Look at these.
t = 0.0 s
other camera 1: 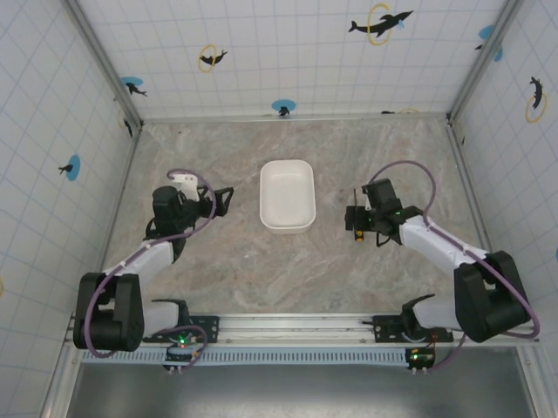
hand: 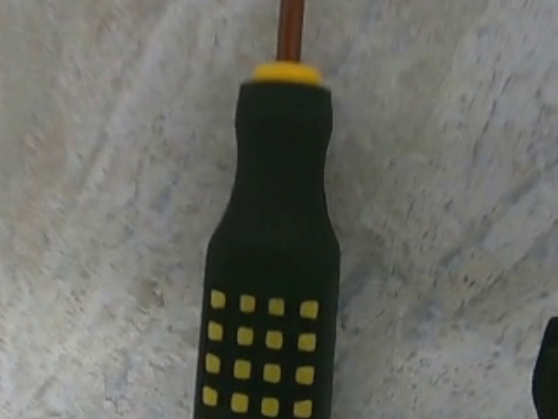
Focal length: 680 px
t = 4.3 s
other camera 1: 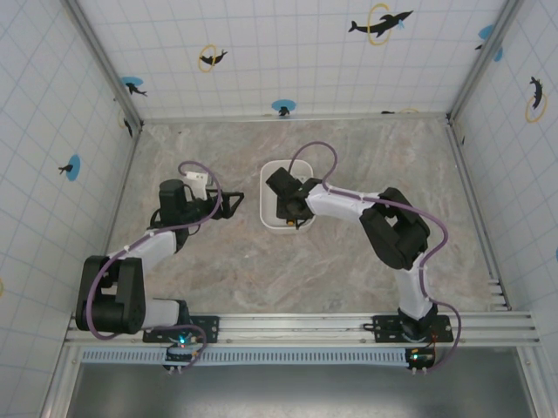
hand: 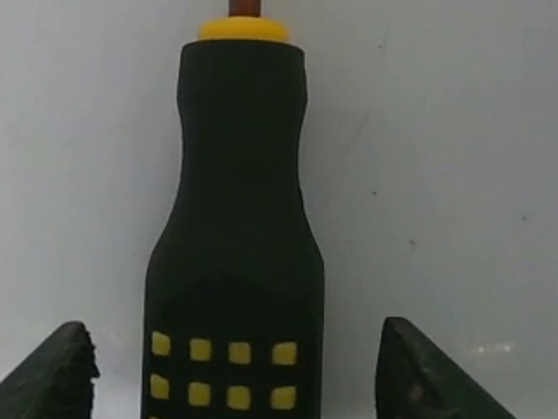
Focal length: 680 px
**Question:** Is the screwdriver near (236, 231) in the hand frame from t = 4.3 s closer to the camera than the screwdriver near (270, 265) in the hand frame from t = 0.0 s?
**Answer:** Yes

